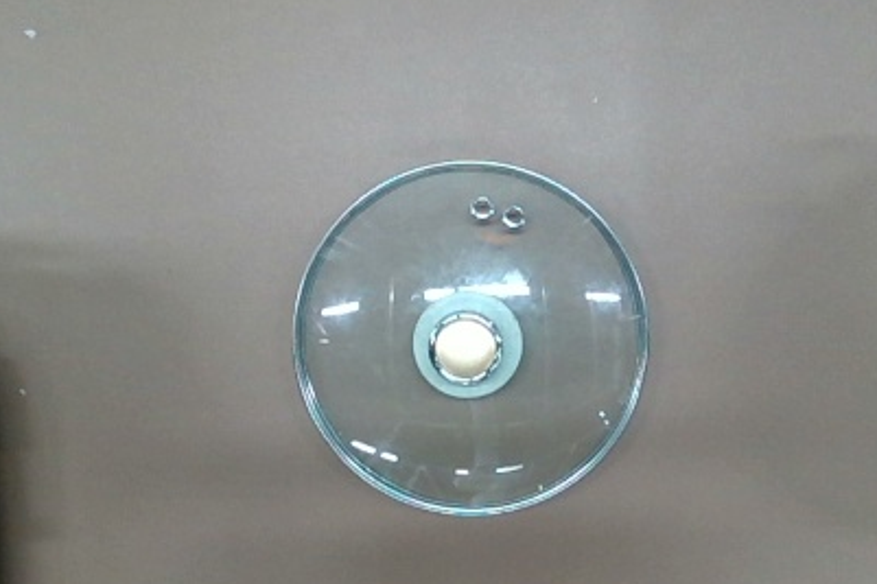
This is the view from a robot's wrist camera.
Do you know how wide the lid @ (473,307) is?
23.5 cm
